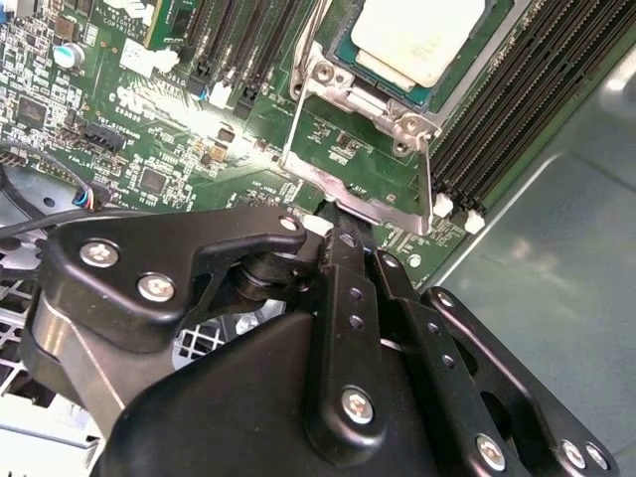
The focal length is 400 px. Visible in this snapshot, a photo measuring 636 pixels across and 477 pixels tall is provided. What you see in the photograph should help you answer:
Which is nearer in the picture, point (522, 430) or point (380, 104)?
point (522, 430)

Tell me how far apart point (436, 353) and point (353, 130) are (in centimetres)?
12.6

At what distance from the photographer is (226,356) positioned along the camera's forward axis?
0.068m

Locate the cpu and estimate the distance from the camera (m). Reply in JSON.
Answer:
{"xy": [417, 41], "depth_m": 0.159}

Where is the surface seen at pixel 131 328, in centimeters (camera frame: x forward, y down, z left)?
(6.5, 1.5, 3.0)

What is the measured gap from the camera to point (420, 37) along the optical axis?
0.518 ft

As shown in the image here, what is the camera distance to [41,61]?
16.5 cm

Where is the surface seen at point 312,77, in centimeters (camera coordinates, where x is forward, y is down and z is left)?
(16.7, -6.8, 0.1)

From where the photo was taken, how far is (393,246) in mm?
223

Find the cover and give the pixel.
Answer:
(353, 194)

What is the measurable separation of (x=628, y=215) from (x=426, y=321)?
0.105 meters

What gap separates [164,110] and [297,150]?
2.49 inches

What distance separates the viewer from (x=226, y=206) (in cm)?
20.6

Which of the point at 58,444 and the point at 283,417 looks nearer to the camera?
the point at 283,417

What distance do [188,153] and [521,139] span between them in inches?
6.33

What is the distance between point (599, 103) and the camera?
17.6 cm

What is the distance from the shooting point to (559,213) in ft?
0.568

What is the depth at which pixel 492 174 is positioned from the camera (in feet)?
0.646
